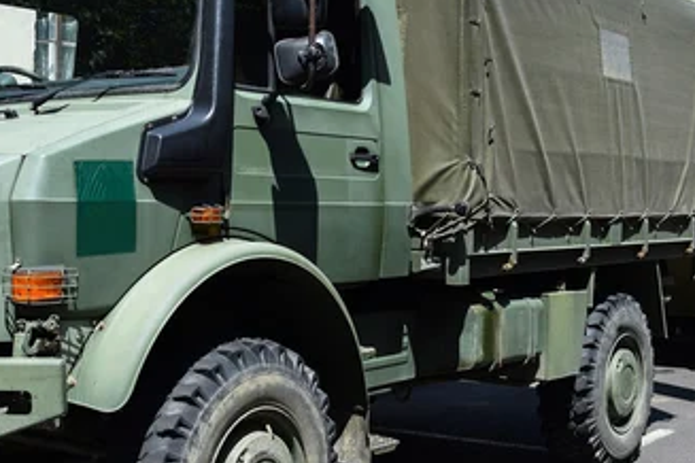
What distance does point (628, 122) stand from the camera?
7.71 meters

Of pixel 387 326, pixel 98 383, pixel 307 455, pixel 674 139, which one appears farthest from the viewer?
pixel 674 139

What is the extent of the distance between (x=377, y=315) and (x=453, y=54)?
1.30 metres

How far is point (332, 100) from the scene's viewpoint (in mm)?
5365

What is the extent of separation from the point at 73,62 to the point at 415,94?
68.7 inches

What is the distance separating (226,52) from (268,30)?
0.78 ft

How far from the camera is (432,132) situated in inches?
235

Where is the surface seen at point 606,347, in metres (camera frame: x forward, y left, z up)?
(7.38, -1.52, -0.68)

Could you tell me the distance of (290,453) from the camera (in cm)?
481

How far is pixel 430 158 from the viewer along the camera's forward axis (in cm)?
594

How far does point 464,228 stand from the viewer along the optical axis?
229 inches

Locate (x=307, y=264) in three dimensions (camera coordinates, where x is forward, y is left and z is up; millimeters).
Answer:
(4806, 158, -129)

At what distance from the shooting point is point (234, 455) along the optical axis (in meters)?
4.54

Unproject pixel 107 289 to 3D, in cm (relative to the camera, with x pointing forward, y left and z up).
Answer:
(430, 85, -21)

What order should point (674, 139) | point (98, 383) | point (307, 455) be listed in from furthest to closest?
1. point (674, 139)
2. point (307, 455)
3. point (98, 383)

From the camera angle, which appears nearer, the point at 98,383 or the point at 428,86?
the point at 98,383

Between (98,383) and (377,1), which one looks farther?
(377,1)

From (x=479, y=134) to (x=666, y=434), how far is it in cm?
388

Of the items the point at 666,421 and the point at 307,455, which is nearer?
the point at 307,455

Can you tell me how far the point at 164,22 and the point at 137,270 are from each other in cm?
105

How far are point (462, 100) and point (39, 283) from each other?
8.57ft

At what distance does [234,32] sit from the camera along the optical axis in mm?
4782

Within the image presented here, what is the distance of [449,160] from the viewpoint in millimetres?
5910
